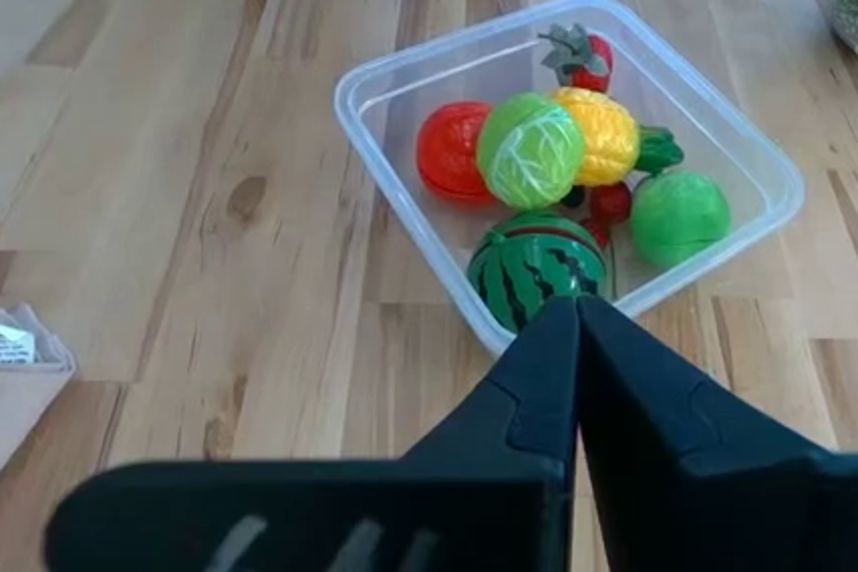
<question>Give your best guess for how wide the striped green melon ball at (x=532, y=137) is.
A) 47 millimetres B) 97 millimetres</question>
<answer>A)</answer>
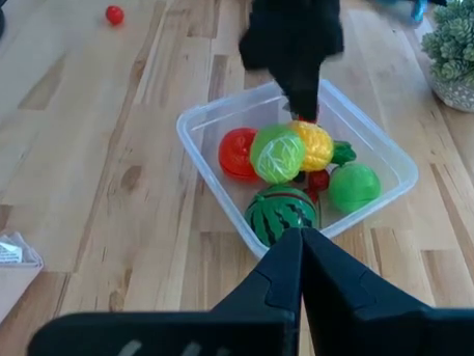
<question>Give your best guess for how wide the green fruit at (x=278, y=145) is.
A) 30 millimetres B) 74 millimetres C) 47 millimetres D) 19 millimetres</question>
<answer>C)</answer>
